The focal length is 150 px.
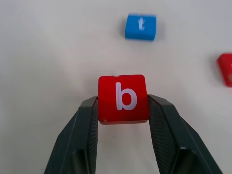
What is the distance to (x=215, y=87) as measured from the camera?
12.6 centimetres

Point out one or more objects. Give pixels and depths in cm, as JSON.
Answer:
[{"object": "red block", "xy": [231, 69], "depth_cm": 12.4}]

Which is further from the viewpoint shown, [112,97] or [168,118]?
[112,97]

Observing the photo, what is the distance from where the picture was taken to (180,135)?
0.06m

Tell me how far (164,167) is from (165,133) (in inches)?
0.64

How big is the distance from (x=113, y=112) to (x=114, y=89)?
1.5cm

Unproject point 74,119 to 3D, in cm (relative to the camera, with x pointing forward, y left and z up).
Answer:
(7.0, 1.9, -1.5)

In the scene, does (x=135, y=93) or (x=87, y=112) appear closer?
(x=87, y=112)

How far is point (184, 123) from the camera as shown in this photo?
0.07 meters

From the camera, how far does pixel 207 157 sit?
0.06 metres

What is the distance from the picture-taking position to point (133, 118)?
0.09m

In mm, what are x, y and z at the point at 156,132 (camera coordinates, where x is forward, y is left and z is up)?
(80, -21, -24)

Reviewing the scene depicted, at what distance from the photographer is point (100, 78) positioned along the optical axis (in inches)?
4.13

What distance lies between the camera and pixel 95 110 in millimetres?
85

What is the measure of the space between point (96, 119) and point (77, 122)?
1.6 cm

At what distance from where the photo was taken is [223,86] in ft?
0.41

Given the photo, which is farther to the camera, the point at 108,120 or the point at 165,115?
the point at 108,120

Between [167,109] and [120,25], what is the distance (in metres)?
0.12
